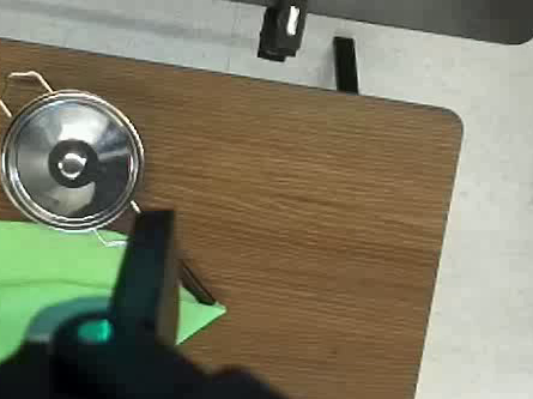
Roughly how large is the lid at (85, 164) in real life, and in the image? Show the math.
Physical span ≈ 10.2 cm
Endpoints: (4, 137), (138, 182)
Apparent span = √((138 - 4)² + (182 - 137)²) = 141 px
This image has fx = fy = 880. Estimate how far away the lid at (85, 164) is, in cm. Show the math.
Depth = focal length · physical span / apparent span = 880 · 10.2 / 141 = 63.7 cm
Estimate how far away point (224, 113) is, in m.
0.657
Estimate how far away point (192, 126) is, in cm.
65.7
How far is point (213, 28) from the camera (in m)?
1.282
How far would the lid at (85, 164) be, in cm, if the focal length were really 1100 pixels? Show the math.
Depth = focal length · physical span / apparent span = 1100 · 10.2 / 141 = 79.6 cm
